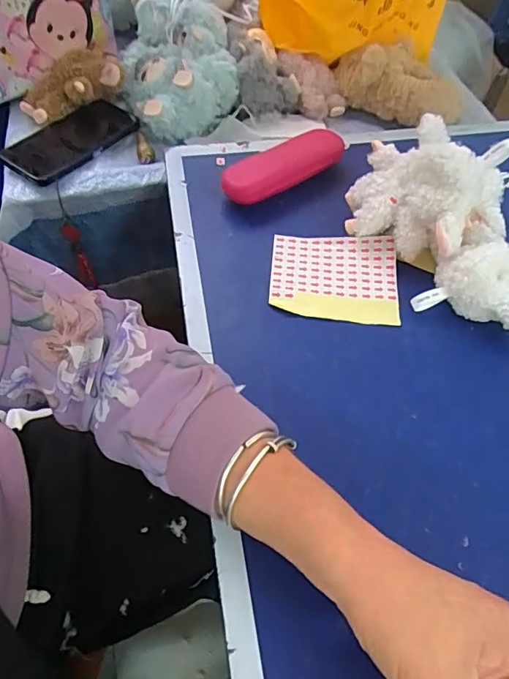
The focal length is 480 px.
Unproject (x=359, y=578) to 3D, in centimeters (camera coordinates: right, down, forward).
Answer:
(5.2, 11.9, 23.9)

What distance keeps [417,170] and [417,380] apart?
18.9cm

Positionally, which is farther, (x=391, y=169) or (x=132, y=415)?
(x=391, y=169)

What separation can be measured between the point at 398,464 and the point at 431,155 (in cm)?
26.9

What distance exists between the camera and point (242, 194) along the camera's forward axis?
0.488 m

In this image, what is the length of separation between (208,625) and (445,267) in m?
0.656

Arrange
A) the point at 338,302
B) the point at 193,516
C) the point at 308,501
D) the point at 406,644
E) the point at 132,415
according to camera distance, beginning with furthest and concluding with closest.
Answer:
the point at 338,302
the point at 193,516
the point at 132,415
the point at 308,501
the point at 406,644

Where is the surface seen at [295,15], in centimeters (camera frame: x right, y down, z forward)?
(5.3, -41.5, 61.4)

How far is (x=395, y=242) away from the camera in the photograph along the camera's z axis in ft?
1.517

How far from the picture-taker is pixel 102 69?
586mm

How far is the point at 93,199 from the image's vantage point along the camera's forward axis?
55.9 cm

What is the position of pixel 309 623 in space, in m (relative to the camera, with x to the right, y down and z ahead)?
(0.035, 0.178, 0.300)

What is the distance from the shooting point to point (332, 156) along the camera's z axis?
0.523 metres

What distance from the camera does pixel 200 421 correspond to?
1.100ft

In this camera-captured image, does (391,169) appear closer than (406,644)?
No

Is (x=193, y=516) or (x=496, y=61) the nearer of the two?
(x=193, y=516)

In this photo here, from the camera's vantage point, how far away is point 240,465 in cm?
29.4

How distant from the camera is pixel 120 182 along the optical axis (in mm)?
558

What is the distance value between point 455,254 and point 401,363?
0.108 meters

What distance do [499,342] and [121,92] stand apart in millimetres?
531

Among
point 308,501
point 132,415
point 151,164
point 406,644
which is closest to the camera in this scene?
point 406,644

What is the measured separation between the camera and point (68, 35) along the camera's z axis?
585 millimetres

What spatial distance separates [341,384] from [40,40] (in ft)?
1.774
